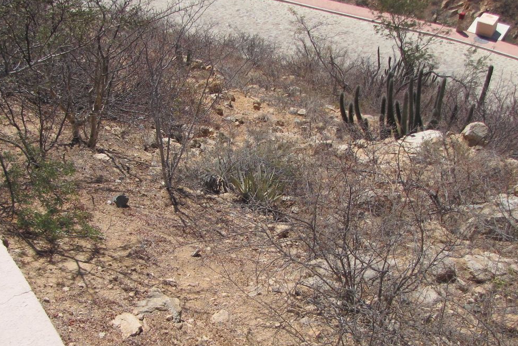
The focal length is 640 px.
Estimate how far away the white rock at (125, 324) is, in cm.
334.6
